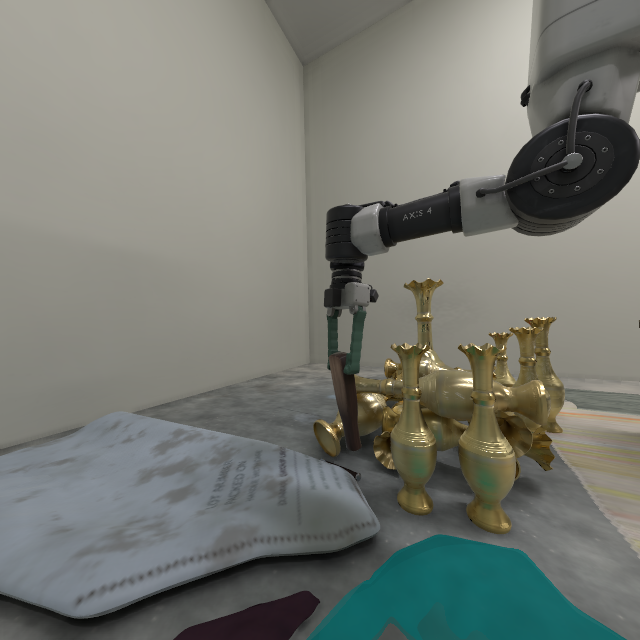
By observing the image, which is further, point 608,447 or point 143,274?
point 143,274

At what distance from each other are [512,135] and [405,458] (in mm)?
1980

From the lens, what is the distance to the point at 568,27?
24.7 centimetres

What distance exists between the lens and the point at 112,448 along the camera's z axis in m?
0.642

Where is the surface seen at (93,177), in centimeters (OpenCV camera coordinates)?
(-78.8, -49.6, 86.3)

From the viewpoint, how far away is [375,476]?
0.509 m

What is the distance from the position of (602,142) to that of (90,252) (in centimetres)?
122.4

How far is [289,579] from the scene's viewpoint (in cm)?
30.5

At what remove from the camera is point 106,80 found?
0.906 meters

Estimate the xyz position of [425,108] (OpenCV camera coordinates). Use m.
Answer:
(0.726, -1.454, 1.706)

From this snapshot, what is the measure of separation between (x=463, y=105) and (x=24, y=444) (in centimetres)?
262.3

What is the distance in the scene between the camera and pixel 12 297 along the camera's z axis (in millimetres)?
695

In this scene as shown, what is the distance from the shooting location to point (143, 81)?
1.018m

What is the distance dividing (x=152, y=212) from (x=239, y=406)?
2.877ft

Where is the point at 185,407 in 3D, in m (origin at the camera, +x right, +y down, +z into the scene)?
(-0.536, 0.349, 0.989)

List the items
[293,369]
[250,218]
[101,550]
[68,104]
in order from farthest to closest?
[293,369] → [250,218] → [68,104] → [101,550]

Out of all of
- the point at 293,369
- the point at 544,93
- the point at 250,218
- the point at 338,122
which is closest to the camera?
the point at 544,93

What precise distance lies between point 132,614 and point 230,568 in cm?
10.2

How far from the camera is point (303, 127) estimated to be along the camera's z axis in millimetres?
2156

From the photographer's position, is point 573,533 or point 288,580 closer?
point 288,580

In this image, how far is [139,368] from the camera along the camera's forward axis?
970 mm

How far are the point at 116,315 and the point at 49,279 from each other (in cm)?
20.2

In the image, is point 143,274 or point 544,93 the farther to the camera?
point 143,274
